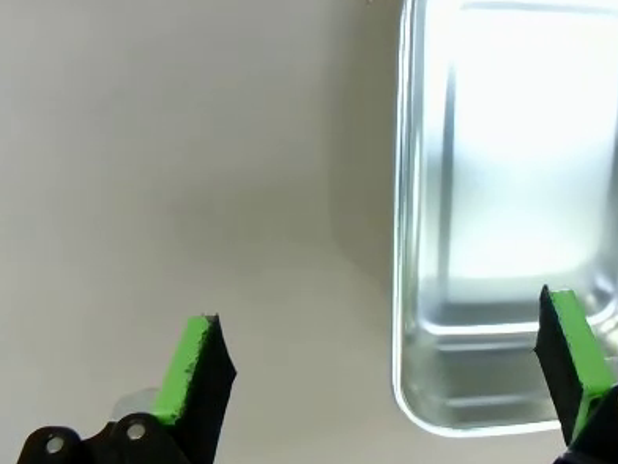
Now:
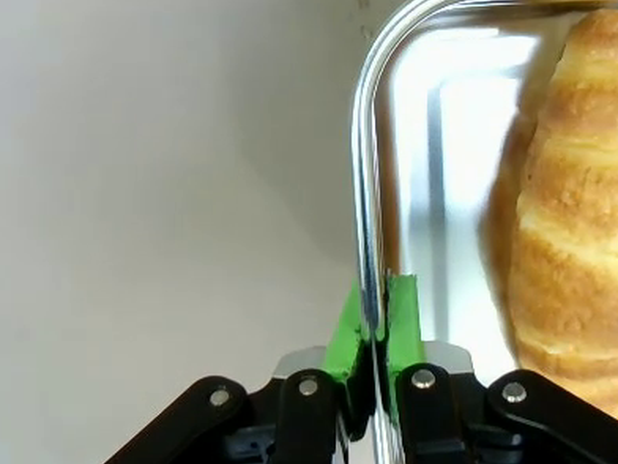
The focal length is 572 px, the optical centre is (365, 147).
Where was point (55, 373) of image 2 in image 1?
[67, 354]
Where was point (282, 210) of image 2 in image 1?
[289, 180]
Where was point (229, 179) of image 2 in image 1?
[234, 148]
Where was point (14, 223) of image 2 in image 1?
[25, 200]
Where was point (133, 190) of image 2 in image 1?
[139, 162]
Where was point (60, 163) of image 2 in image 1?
[68, 137]
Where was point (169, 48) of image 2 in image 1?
[171, 17]
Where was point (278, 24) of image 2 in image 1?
out of view
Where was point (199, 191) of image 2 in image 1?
[204, 162]
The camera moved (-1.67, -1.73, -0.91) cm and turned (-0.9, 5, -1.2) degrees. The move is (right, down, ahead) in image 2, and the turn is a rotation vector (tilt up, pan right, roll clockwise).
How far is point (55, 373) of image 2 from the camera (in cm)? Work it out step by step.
Match in image 1: (67, 354)
Lens distortion: too large to triangulate
Depth ≈ 24.9 cm
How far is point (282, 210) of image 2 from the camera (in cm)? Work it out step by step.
Match in image 1: (289, 180)
Lens distortion: small
Without the rotation = (289, 180) rotated by (0.9, -5, 1.2) degrees = (237, 169)
Shift in x = 237 - 282 = -45 px
Pixels from centre = 237 - 365 = -128 px
Depth = (focal length * move right - pixels from centre * move ahead) / shift = (572 * (-1.67) - (-128) * (-0.91)) / (-45) = (-955.24 - 116.48) / (-45) = -1071.72 / (-45) = 23.8 cm
